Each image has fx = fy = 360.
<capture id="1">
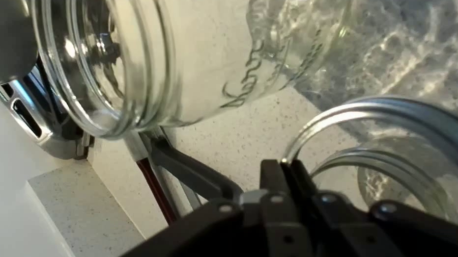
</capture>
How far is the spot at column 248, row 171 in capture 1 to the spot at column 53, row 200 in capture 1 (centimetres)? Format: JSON {"result_cm": 36.9}
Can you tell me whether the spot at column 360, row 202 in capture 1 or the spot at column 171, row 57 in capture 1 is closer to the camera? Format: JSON {"result": "spot at column 171, row 57 in capture 1"}
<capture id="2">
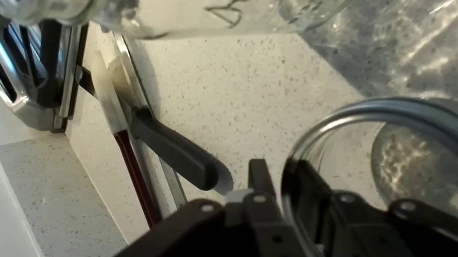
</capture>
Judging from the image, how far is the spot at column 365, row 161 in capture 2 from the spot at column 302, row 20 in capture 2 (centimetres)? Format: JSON {"result_cm": 9.3}
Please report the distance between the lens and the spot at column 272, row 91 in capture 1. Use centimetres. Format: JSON {"result_cm": 22.9}
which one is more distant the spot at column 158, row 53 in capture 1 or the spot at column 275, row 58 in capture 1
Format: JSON {"result": "spot at column 275, row 58 in capture 1"}
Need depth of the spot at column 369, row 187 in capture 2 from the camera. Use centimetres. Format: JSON {"result_cm": 22.4}
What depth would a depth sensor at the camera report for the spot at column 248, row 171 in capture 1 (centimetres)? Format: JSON {"result_cm": 35.7}
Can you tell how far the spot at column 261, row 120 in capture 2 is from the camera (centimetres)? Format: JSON {"result_cm": 27.6}
